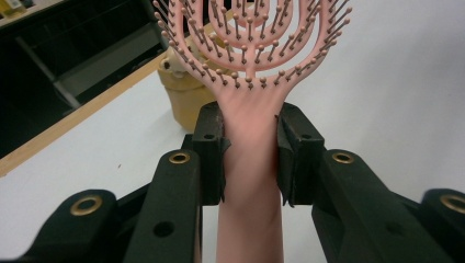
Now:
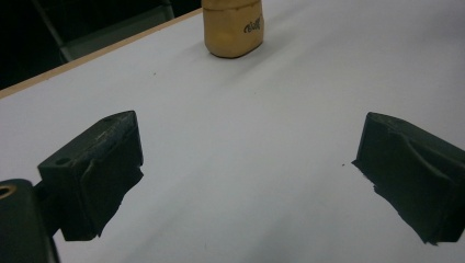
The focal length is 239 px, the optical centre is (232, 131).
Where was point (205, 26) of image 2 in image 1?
[170, 103]
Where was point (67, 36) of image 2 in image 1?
[59, 70]
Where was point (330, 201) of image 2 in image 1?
out of view
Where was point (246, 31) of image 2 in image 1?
hidden
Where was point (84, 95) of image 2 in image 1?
[38, 206]
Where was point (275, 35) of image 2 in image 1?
hidden
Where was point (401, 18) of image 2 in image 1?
[413, 51]
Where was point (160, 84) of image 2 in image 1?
[123, 186]
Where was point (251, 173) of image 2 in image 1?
out of view
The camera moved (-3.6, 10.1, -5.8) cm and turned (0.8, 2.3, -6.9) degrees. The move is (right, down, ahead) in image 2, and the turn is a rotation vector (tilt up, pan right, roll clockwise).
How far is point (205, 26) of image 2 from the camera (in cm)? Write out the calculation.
Match in image 1: (170, 103)
Lens distortion: small
Corrected for the turn = (170, 103) rotated by (-0.8, -2.3, 6.9) degrees = (163, 98)
Shift in y = 98 - 26 = 72 px
Pixels from centre = 98 - 131 = -33 px
Depth = (focal length * move down - pixels from centre * move ahead) / shift = (239 * 10.1 - (-33) * (-5.8)) / 72 = (2413.9 - 191.4) / 72 = 2222.5 / 72 = 30.9 cm
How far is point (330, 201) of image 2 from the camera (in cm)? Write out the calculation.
Match in image 1: out of view, so can't triangulate
Depth ~ 14.9 cm
